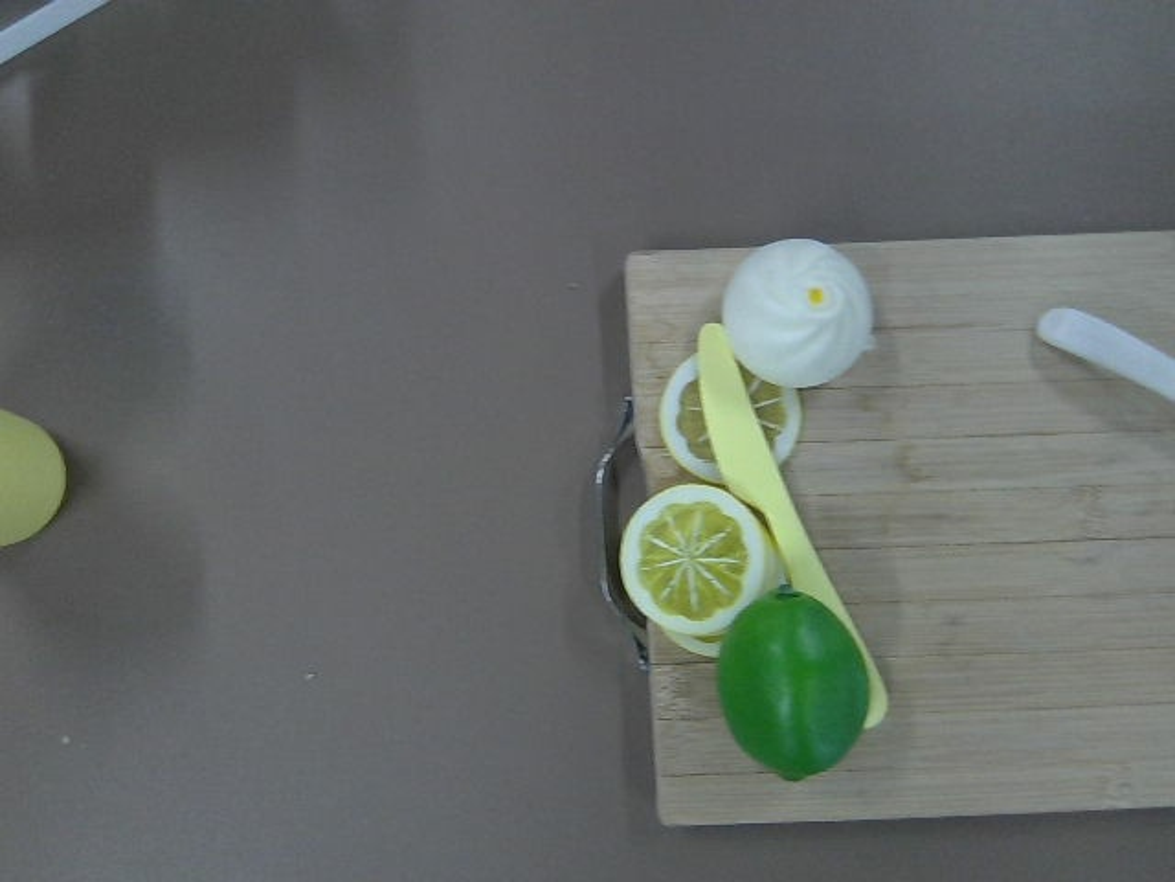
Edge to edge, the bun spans 5.6 cm.
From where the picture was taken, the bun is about 31.5 cm away.
